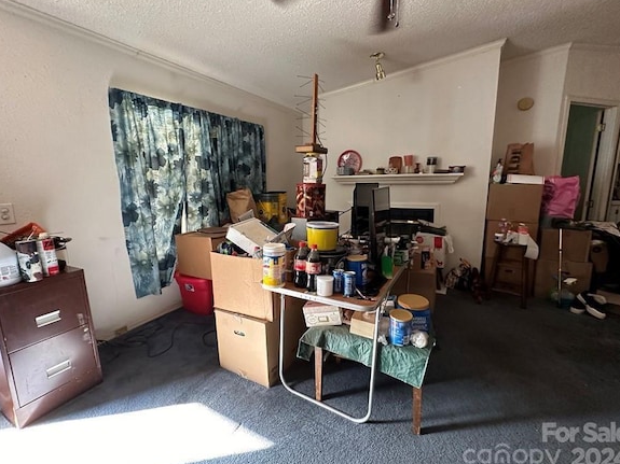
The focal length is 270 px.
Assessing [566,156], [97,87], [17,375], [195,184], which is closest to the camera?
[17,375]

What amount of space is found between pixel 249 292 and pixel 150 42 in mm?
2163

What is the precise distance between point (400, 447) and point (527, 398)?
854mm

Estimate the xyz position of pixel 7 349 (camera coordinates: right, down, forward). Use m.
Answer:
(-1.47, 0.57, 1.33)

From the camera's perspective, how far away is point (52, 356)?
1.48 m

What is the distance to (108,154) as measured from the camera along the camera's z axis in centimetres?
209

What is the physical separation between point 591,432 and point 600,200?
3037mm

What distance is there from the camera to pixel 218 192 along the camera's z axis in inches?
117

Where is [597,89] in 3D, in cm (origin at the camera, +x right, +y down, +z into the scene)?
(306, -152, 291)

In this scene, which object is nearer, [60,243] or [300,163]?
[60,243]

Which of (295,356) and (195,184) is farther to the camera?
(195,184)

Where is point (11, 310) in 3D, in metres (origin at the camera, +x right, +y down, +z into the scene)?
(-1.45, 0.38, 1.32)

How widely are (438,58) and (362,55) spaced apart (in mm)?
878

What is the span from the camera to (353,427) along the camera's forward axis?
55.3 inches

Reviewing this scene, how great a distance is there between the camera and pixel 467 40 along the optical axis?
8.08 ft

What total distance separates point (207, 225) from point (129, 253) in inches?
30.5

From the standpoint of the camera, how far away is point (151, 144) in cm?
231

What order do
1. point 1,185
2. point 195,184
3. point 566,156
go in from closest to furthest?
point 1,185 → point 195,184 → point 566,156

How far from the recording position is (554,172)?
2972 mm

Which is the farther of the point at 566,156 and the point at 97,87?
the point at 566,156

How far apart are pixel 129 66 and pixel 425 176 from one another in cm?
299

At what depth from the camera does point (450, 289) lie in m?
3.09

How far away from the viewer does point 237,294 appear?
1670mm
